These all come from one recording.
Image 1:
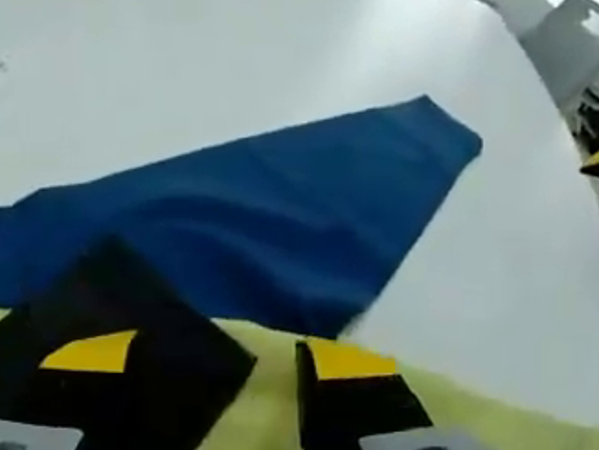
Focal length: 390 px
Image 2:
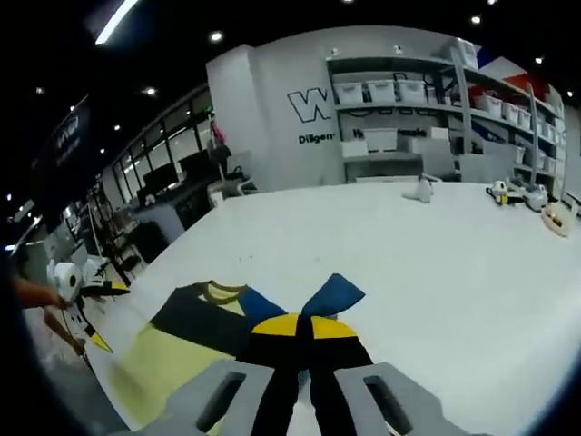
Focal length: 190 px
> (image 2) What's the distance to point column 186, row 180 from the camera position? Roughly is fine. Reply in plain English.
It's roughly 287 centimetres from the lens.
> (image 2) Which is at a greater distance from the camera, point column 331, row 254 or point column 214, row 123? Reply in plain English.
Point column 214, row 123 is further.
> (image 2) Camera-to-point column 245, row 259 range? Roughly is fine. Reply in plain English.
The camera is 55 centimetres from point column 245, row 259.
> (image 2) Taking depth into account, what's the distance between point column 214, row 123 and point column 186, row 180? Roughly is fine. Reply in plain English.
They're about 123 centimetres apart.
